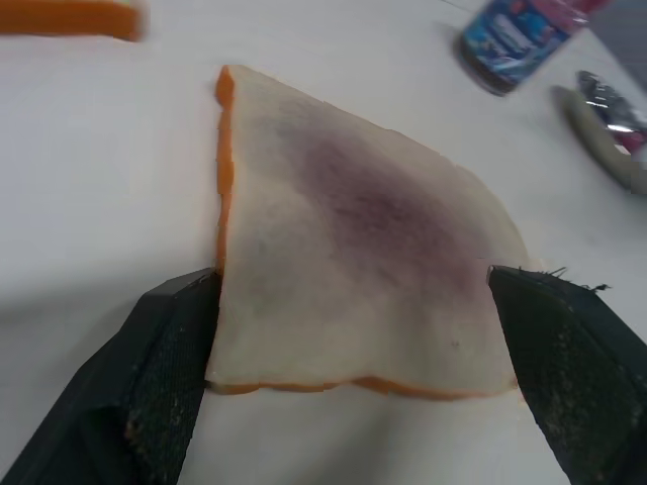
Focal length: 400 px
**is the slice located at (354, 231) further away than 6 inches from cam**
no

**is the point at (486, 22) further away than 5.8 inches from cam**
yes

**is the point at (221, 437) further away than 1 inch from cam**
yes

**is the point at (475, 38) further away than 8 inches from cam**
yes

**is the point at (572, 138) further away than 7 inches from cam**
yes

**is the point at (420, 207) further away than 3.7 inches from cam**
yes

